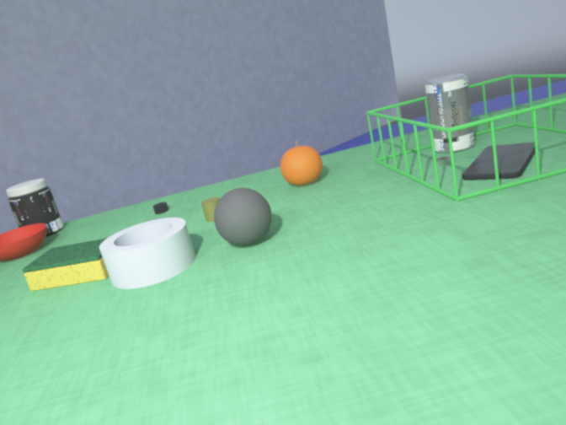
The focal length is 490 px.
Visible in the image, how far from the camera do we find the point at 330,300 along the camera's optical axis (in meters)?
0.452

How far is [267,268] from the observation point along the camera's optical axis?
1.807 ft

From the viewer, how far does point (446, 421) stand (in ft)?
0.952

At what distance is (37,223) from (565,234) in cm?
83.4

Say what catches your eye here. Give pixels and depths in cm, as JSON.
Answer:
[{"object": "jar", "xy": [34, 206], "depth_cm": 88.5}, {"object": "bowl", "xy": [14, 248], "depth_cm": 77.9}, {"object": "sponge", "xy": [66, 266], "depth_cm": 62.5}, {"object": "can", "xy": [450, 111], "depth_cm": 81.6}]

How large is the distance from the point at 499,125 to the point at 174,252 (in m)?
0.690

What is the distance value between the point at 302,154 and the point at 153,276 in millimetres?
350

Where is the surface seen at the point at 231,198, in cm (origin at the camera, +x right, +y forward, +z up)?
(-6.4, 60.1, 1.7)

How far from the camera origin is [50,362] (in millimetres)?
451

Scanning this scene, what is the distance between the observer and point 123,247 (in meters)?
0.579

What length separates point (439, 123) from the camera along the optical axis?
832mm

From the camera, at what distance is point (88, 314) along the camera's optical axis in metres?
0.537

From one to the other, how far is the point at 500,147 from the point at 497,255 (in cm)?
36.6

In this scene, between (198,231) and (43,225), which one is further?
(43,225)

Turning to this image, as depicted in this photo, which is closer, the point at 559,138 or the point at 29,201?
the point at 559,138

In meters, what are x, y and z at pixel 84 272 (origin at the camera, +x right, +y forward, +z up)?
(-0.258, 0.625, -0.078)

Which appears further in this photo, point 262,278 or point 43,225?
point 43,225

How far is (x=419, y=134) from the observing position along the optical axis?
3.399 ft
